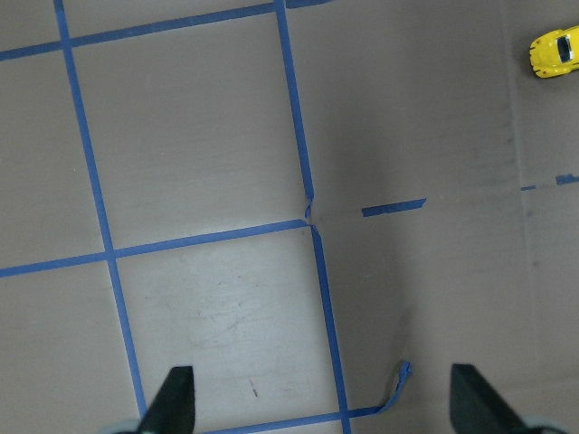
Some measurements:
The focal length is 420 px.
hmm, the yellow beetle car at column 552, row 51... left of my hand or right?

right

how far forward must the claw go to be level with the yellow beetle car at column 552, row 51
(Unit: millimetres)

291 mm

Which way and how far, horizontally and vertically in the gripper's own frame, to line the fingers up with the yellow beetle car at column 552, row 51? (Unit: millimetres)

257 mm to the right, 200 mm up

